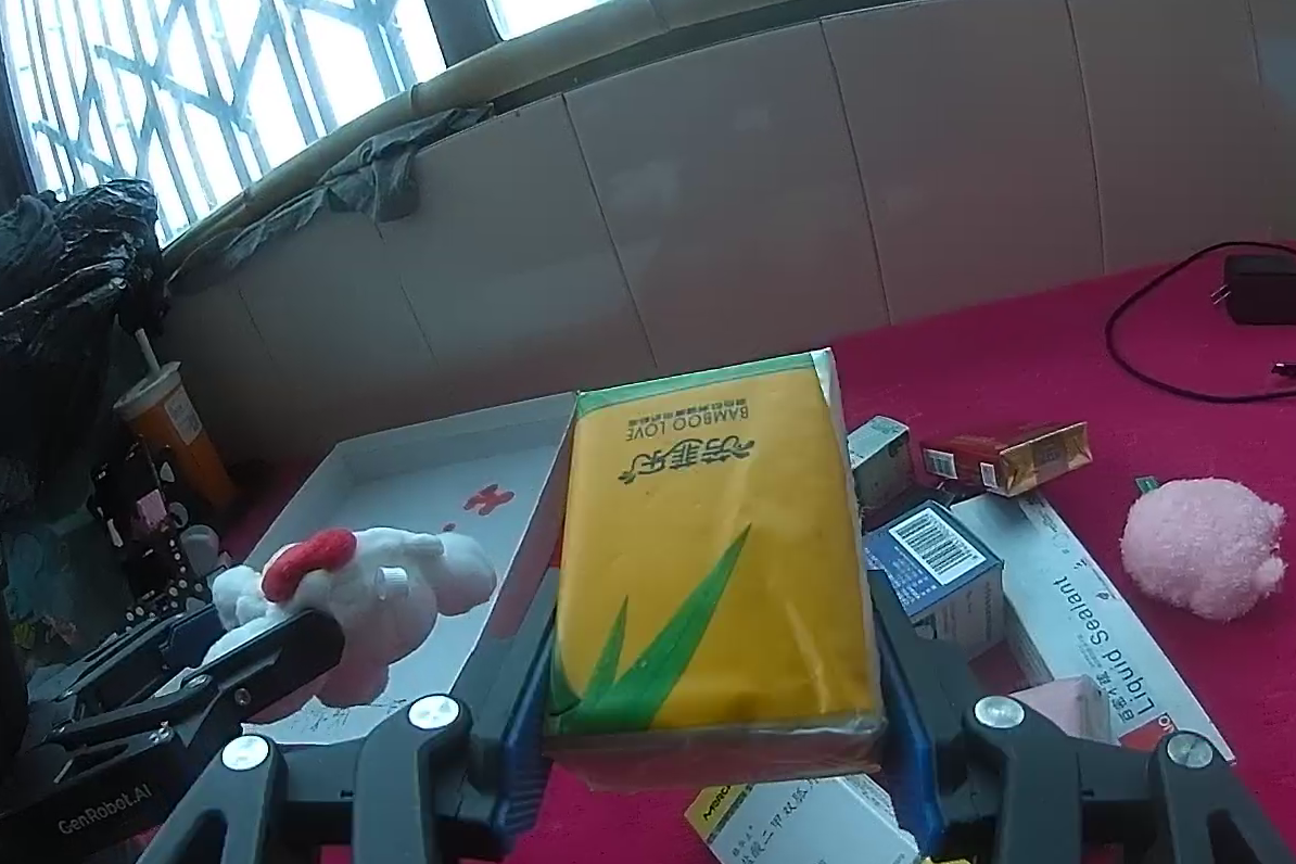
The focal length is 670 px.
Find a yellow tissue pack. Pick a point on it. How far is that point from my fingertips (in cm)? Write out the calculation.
Where the fingertips would meet: pixel (720, 594), depth: about 12.9 cm
Yellow tissue pack: pixel (712, 555), depth: about 9.9 cm
Ahead = object depth - fingertip depth = 9.9 - 12.9 = -3.0 cm
Right of the fingertips: about -0.2 cm
Down from the fingertips: about -1.5 cm
Distance = sqrt(ahead^2 + right^2 + down^2) = sqrt((-3.0)^2 + (-0.2)^2 + (-1.5)^2) = 3.4 cm
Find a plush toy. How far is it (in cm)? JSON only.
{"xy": [365, 598], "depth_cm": 17.9}
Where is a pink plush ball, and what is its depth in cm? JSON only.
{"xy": [1203, 560], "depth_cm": 20.8}
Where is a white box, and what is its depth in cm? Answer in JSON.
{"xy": [421, 466], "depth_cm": 53.9}
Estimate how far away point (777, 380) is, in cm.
12.1
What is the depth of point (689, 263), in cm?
52.0
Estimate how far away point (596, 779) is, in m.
0.093
